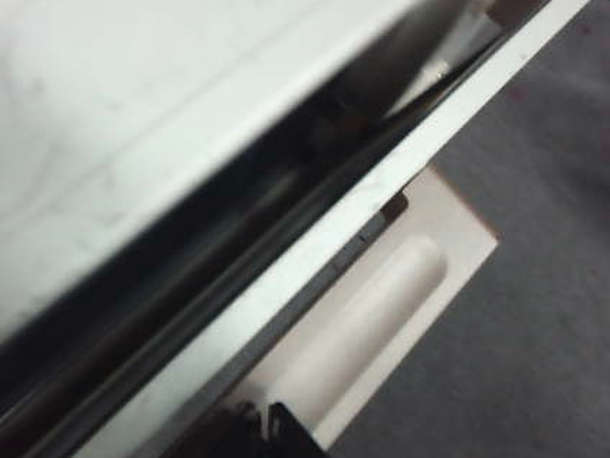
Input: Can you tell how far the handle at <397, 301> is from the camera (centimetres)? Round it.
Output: 13
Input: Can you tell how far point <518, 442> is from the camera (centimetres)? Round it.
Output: 34
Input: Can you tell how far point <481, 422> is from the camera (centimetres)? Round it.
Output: 34
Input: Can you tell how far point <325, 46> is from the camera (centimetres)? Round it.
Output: 14
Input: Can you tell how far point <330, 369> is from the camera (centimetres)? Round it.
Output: 12
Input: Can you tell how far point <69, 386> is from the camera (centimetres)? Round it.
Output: 13
